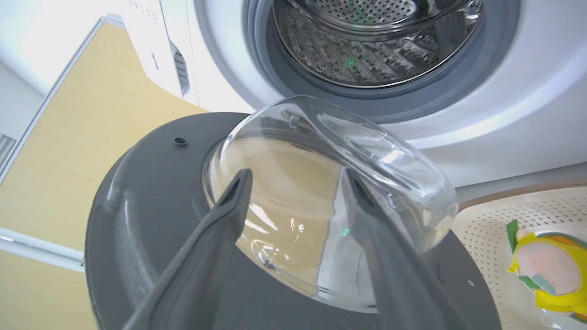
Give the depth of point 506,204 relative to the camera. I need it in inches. approximately 15.4 in
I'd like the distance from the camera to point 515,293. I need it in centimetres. approximately 40.4 cm
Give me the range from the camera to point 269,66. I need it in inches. approximately 14.0 in
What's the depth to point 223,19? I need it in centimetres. approximately 29.6 cm
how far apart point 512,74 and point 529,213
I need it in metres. approximately 0.287 m
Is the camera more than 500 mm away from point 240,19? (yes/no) no
